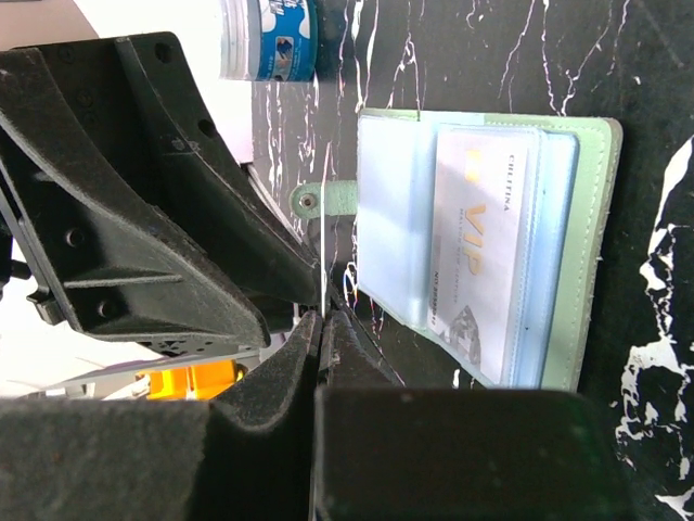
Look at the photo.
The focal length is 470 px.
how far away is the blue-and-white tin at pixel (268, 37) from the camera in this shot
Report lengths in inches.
Roughly 13.2 inches from the viewpoint.
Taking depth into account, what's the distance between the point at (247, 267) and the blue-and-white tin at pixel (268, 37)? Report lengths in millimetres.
About 224 millimetres, straight-line.
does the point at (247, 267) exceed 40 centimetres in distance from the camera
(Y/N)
N
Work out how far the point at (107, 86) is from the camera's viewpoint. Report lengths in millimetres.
It's 176 millimetres away.
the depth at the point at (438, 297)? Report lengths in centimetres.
The depth is 20.3 centimetres.
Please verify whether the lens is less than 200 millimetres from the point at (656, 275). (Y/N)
Y
